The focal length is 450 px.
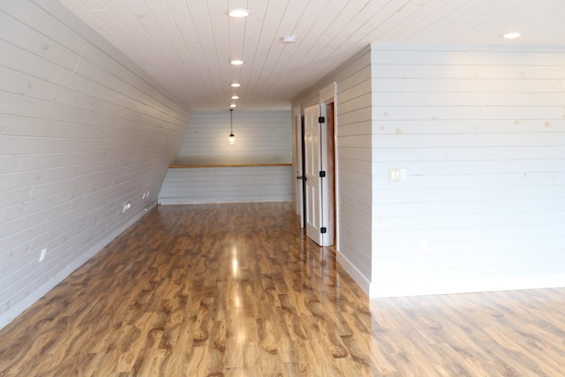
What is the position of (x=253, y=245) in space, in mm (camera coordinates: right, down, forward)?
(-408, 804, 6477)

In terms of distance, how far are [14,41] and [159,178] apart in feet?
25.9

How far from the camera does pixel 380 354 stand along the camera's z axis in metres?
3.03

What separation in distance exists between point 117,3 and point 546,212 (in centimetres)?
399

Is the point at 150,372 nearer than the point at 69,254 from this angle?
Yes

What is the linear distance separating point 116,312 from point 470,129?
349cm

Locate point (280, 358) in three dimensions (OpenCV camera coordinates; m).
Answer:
(-0.01, 1.12, 3.01)

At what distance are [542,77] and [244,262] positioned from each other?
3674 mm

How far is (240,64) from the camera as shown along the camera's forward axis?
4758 mm

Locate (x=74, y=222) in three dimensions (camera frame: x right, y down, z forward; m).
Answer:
(-2.15, 0.35, 4.71)

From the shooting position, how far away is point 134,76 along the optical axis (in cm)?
457

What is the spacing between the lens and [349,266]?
4898 mm

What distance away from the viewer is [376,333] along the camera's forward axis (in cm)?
337

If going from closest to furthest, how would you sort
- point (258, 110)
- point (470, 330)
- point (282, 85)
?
point (470, 330)
point (282, 85)
point (258, 110)

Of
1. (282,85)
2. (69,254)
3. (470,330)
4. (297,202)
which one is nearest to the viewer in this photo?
(470,330)

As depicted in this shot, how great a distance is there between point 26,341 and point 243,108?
25.2 feet

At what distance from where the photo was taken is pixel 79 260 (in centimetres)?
537

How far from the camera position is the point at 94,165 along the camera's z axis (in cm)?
462

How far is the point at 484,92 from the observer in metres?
4.08

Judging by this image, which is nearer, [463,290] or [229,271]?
[463,290]

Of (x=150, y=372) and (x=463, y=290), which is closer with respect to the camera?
(x=150, y=372)

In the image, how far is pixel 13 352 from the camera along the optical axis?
123 inches

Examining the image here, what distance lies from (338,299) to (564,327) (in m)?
1.76
